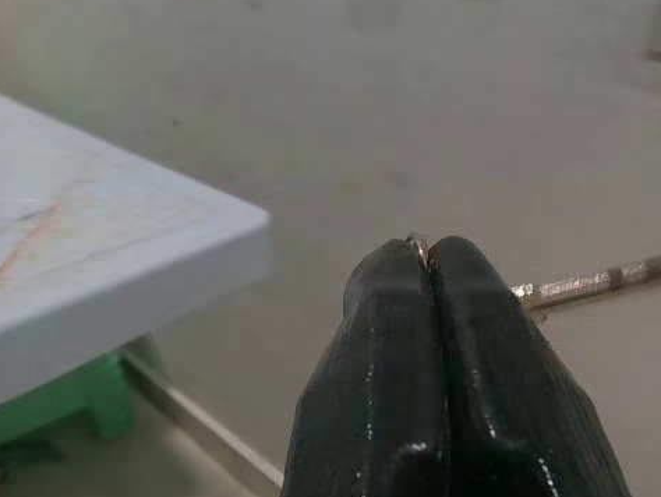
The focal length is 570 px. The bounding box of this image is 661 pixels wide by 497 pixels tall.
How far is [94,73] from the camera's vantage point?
98.1 centimetres

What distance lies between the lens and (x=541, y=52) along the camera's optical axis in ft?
1.38

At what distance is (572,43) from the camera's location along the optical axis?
40.1cm

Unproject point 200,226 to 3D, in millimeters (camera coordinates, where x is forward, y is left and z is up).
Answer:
(391, 87, 15)

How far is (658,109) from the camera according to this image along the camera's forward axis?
0.37 metres

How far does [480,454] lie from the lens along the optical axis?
0.193ft

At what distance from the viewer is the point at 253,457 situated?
103.6 centimetres

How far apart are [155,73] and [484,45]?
57.9cm

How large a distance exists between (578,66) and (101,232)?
1.162 feet

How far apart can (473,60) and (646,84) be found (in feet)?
0.47

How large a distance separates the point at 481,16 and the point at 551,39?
64 mm

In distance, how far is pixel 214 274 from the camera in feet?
1.28

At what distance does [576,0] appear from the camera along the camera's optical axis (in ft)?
1.27

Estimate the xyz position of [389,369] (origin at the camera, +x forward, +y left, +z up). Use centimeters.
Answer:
(6.4, -0.7, -1.3)

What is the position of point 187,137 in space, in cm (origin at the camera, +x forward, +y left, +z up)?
(87.0, 21.4, 16.8)

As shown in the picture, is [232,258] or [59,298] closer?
[59,298]

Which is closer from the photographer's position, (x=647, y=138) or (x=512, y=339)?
(x=512, y=339)

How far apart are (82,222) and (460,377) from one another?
378mm

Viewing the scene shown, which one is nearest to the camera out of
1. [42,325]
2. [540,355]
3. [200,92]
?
[540,355]

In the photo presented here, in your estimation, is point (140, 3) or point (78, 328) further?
point (140, 3)

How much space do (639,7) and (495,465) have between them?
0.40m

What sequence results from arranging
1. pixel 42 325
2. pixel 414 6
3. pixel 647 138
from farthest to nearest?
pixel 414 6, pixel 647 138, pixel 42 325

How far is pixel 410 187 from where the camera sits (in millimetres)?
565
